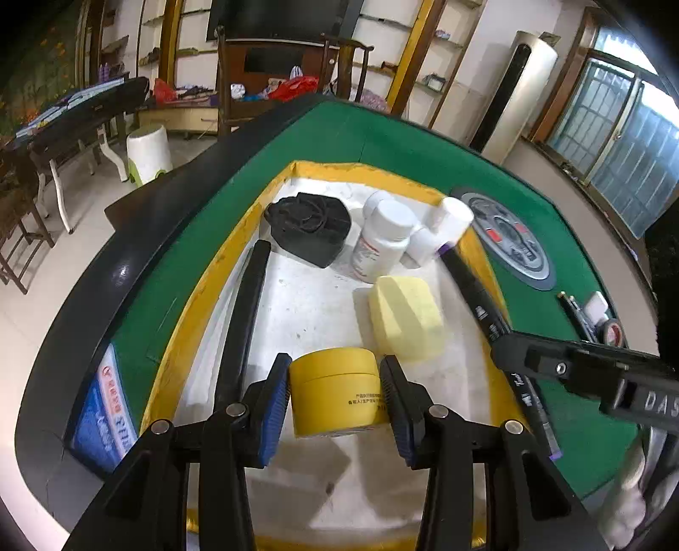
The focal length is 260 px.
Input: Find the distance between the surface at (187, 200) and the camera.
Output: 213 mm
Input: I need the actual distance from the surface at (122, 186) to the surface at (341, 288), not the on-screen one.
Output: 1990 mm
Input: Could you figure out which of the surface at (341, 288) and the surface at (116, 354) is farther away?
Output: the surface at (341, 288)
Input: depth of the surface at (267, 416)
Output: 77 mm
Input: Which has more distance from the camera: the surface at (479, 370) or the surface at (222, 117)?
Output: the surface at (222, 117)
Input: The surface at (122, 186): less than 2400 mm from camera? Reply YES or NO.
Output: YES
